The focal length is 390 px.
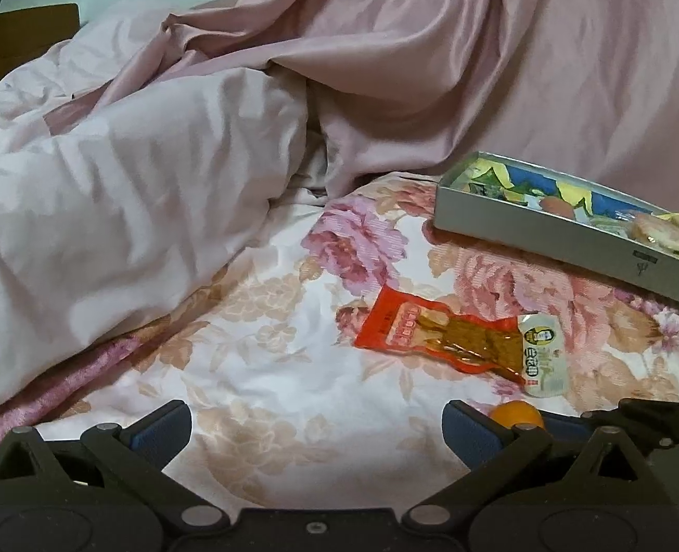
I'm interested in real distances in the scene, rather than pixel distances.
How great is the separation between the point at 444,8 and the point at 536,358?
0.429m

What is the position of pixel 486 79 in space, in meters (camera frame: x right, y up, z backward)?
(0.202, 0.270, -0.456)

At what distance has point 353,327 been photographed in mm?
314

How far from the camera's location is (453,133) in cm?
51.1

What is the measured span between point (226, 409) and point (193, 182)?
0.590ft

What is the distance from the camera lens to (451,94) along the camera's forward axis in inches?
18.63

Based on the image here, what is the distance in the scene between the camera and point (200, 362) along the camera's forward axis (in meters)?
0.263

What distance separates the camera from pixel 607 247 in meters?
0.254

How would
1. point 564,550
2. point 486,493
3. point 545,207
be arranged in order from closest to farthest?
point 564,550 → point 486,493 → point 545,207

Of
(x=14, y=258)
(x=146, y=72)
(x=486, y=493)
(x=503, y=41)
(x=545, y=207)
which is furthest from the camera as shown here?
(x=503, y=41)

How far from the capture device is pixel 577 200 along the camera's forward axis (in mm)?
453

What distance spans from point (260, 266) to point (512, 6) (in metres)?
0.474

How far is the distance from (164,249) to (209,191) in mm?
68

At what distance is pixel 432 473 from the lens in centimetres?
20.2

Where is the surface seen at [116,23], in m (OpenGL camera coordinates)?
(-0.394, 0.479, -0.516)

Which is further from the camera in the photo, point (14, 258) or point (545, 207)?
point (545, 207)

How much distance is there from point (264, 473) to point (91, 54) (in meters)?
0.682

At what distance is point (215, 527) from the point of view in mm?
51

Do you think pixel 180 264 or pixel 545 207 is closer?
pixel 180 264

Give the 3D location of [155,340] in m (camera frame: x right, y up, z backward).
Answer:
(-0.143, -0.049, -0.276)

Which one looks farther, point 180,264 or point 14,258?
point 180,264

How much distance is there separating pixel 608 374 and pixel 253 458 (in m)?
0.285

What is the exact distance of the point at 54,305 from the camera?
0.657ft
